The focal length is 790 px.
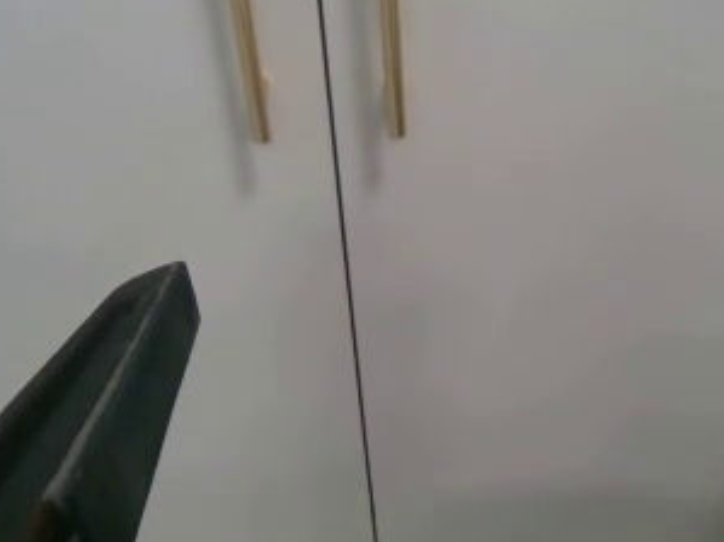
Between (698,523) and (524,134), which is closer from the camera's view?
(524,134)

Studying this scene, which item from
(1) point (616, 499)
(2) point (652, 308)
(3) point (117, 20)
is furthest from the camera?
(1) point (616, 499)

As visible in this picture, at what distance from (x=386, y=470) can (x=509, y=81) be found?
347 millimetres

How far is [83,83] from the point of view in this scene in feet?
1.561

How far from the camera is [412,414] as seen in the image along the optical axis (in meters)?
0.628

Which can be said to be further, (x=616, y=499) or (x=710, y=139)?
(x=616, y=499)

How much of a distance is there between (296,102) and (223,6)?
0.218ft

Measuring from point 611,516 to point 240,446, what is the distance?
34.8 centimetres

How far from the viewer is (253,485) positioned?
2.199 ft

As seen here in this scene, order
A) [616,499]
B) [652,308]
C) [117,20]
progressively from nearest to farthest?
1. [117,20]
2. [652,308]
3. [616,499]

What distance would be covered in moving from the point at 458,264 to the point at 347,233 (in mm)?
81

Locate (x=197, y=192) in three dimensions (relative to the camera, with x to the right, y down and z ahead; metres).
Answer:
(-0.102, -0.049, 0.514)

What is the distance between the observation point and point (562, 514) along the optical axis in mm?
704

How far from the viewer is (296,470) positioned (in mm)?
660

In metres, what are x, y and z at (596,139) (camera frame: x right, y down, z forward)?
(0.151, -0.084, 0.498)

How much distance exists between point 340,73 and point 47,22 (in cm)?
16.2

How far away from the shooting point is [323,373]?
60.2 cm

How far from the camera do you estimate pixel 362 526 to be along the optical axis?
2.314 feet

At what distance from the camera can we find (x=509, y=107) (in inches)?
19.14

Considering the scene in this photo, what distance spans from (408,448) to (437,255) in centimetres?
19.1

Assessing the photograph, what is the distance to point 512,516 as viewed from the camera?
0.705 m

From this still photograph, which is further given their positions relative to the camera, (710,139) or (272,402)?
(272,402)

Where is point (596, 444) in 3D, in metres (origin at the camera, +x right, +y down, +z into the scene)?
(0.202, 0.148, 0.654)
